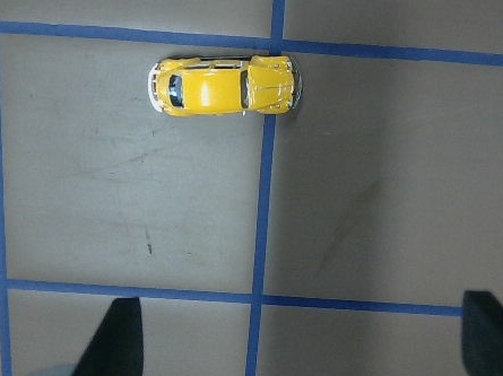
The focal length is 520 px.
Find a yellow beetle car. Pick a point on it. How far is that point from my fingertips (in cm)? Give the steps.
Where the fingertips would meet: pixel (298, 307), depth ≈ 16.0 cm
Yellow beetle car: pixel (192, 86), depth ≈ 41.2 cm
Ahead = object depth - fingertip depth = 41.2 - 16.0 = 25.2 cm
Right of the fingertips ≈ -6.3 cm
Down from the fingertips ≈ -8.4 cm
Distance = √(ahead² + right² + down²) = √(25.2² + (-6.3)² + (-8.4)²) = 27.3 cm
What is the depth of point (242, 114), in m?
0.458
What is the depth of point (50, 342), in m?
0.506
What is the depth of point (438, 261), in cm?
48.5
